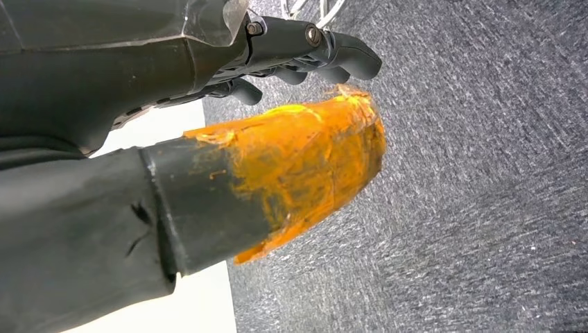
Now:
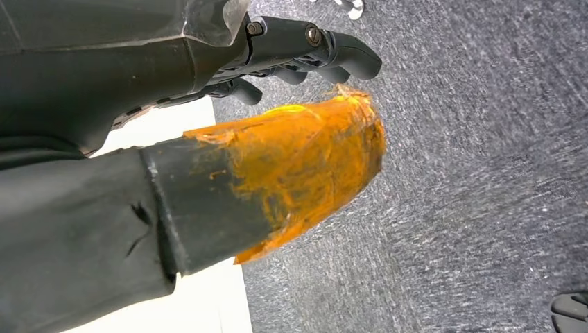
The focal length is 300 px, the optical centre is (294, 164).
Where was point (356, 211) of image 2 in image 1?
[349, 244]
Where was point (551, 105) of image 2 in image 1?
[534, 146]
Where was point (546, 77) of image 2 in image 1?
[528, 120]
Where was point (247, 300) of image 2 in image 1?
[237, 332]
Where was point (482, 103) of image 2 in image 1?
[469, 141]
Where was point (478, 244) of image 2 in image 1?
[470, 281]
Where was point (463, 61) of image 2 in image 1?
[450, 101]
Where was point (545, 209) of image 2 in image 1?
[533, 247]
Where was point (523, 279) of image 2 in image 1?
[515, 318]
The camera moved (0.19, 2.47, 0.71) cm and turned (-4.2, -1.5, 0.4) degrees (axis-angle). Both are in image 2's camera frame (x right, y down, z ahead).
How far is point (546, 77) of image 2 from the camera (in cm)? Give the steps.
In image 1: (528, 120)
Lens distortion: small
With the camera's turn undone = (528, 120) rotated by (4.2, 1.5, -0.4) degrees = (544, 94)
Disparity in y = 94 - 77 = 17 px
Pixels from centre = 94 - 164 = -70 px
Depth = (focal length × move down - pixels from centre × move ahead) / disparity = (300 × 2.47 - (-70) × 0.71) / 17 = (741 - (-49.7)) / 17 = 790.7 / 17 = 46.5 cm
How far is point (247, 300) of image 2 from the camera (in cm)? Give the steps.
In image 1: (237, 332)
Lens distortion: small
With the camera's turn undone = (237, 332) rotated by (4.2, 1.5, -0.4) degrees = (248, 304)
Disparity in y = 304 - 300 = 4 px, too small to triangulate
Depth by eye ≈ 123.6 cm
